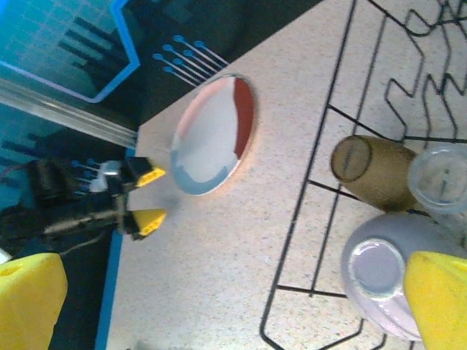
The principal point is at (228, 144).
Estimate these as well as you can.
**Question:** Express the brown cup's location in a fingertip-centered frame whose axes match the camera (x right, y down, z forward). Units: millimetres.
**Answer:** (130, -14, 223)

